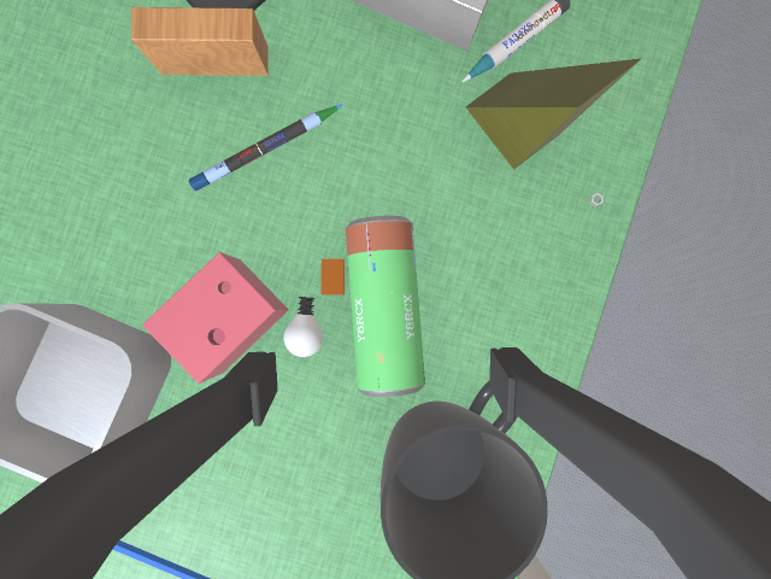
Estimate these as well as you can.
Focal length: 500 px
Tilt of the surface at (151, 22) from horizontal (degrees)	0
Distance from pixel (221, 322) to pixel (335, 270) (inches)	4.0
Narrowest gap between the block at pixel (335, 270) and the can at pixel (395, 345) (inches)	0.3
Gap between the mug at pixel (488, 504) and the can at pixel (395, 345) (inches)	0.5
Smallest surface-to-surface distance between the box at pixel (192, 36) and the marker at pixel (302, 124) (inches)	1.9
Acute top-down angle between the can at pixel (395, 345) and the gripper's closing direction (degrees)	86
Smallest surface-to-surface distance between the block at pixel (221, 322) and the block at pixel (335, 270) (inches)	1.2
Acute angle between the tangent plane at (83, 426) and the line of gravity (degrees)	90
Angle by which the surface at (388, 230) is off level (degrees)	13
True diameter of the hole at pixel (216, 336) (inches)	0.5
